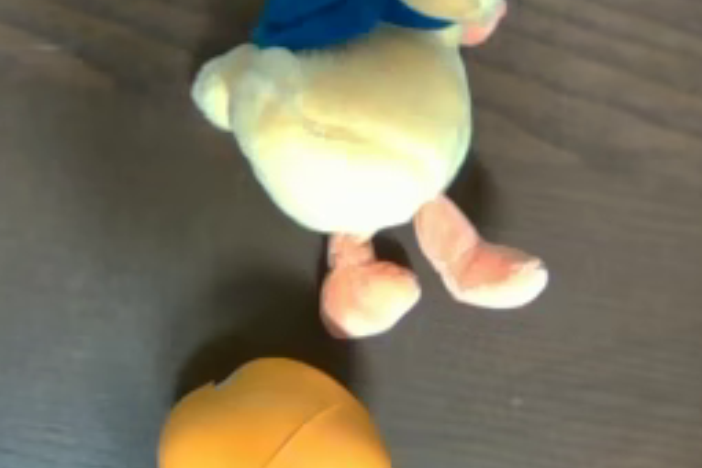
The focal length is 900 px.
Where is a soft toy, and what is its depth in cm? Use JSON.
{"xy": [342, 105], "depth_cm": 23.6}
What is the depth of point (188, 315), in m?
0.290
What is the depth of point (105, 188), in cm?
28.8
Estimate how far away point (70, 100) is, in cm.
28.8
